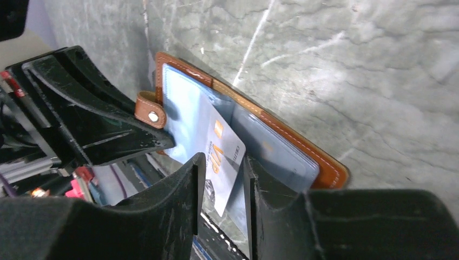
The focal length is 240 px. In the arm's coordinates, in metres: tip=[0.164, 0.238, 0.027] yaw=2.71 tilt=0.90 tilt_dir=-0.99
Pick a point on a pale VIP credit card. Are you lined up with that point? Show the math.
Pale VIP credit card: pixel (225, 147)
Going straight down, the gripper lands at: (231, 155)
Error right in the picture ≈ -0.006 m
Error up in the picture ≈ 0.003 m
Picture right, in the arm's axes = (cos(yaw), sin(yaw)) = (cos(2.71), sin(2.71)) = (-0.908, 0.418)
Picture up, in the arm's axes = (-sin(yaw), cos(yaw)) = (-0.418, -0.908)
Move = error right × picture right + error up × picture up = -0.006 × (-0.908, 0.418) + 0.003 × (-0.418, -0.908) = (0.004, -0.005) m
New position = tip + move = (0.164, 0.238) + (0.004, -0.005) = (0.168, 0.233) m
Distance to move = √(0.004² + (-0.005)²) = 0.006 m
Lined up (within 0.02 m)? 0.006 < 0.02, so yes
